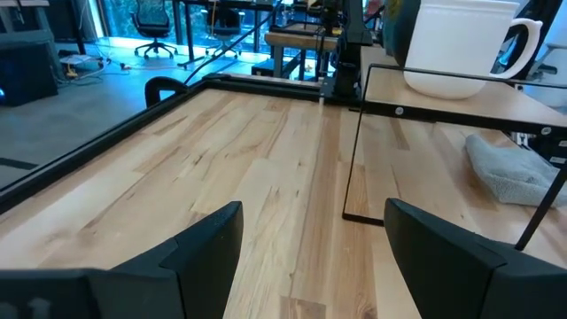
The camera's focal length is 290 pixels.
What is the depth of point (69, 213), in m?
0.324
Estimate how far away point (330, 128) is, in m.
0.607
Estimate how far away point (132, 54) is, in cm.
443.2
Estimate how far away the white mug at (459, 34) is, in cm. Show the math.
Real span ≈ 12.4 cm
Endpoints: (414, 30), (536, 43)
Span in the image = sqrt((536 - 414)^2 + (43 - 30)^2) = 123 px
Distance = focal length * real span / span in the image = 290 * 12.4 / 123 = 29.2 cm
